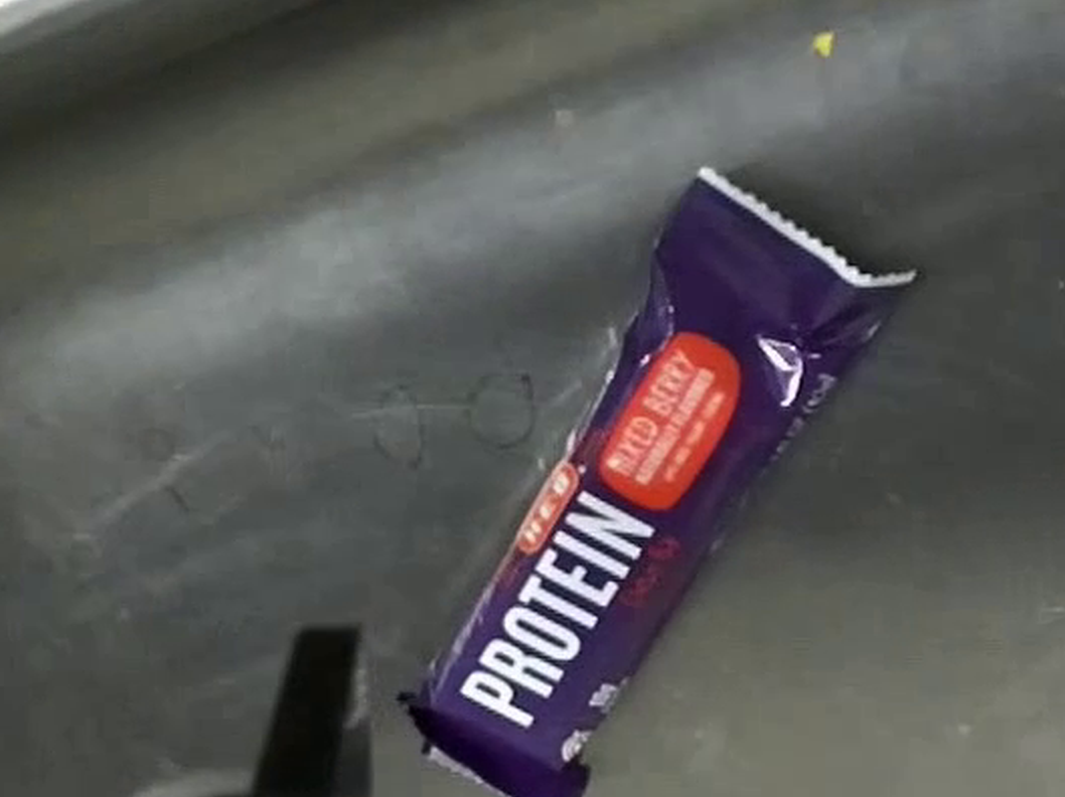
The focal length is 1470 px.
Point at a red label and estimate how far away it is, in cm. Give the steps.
Pixel: (673, 421)
Edges: (626, 497), (719, 344)
Apparent size = sqrt((719 - 626)^2 + (497 - 344)^2) = 179 px
Actual size ≈ 3.6 cm
Distance = focal length * actual size / apparent size = 1470 * 3.6 / 179 = 29.6 cm
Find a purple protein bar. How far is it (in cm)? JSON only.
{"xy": [753, 327], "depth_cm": 28.8}
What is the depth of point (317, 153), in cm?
29.9
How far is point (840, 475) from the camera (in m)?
0.314
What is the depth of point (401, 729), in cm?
35.1
